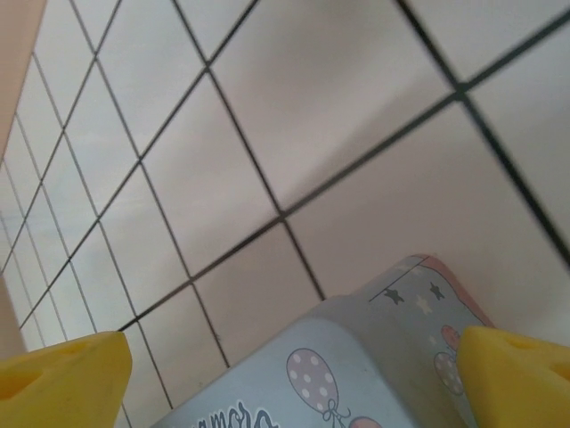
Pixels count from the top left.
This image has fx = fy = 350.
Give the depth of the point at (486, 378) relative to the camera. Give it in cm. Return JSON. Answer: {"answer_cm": 8.1}
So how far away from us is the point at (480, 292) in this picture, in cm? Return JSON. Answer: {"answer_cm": 13.2}
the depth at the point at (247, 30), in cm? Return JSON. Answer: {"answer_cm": 18.3}
